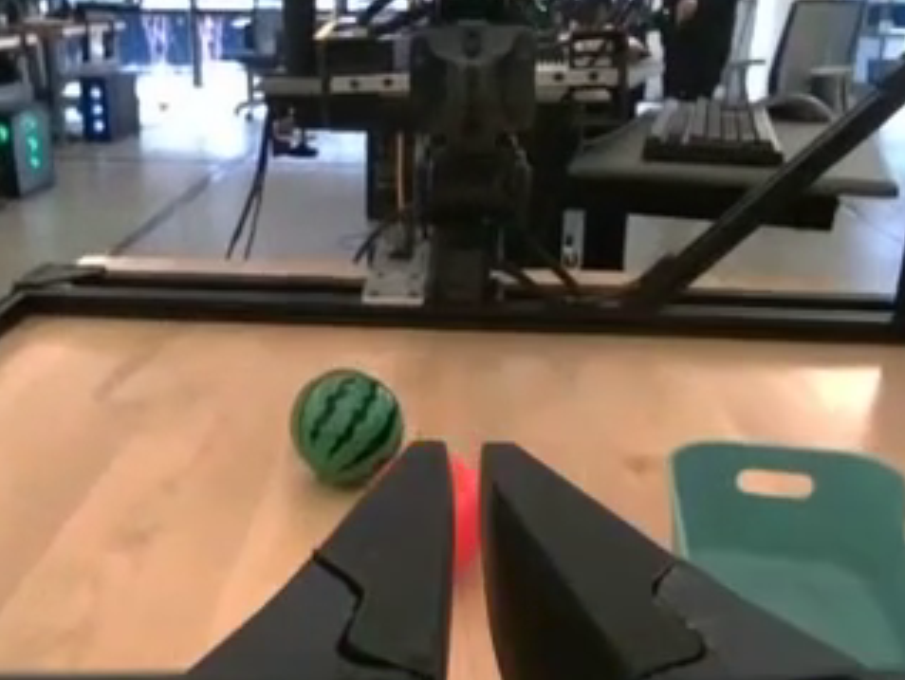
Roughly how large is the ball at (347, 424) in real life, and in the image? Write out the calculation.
True size: about 6.2 cm
Edges: (347, 371), (347, 485)
Apparent size = 485 - 371 = 114 px
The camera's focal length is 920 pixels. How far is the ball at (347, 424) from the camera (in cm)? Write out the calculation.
Depth = focal length * true size / apparent size = 920 * 6.2 / 114 = 50.0 cm
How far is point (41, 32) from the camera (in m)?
4.701
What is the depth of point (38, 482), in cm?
51.9
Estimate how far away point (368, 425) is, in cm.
49.7
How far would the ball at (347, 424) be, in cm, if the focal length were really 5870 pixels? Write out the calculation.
Depth = focal length * true size / apparent size = 5870 * 6.2 / 114 = 319.2 cm
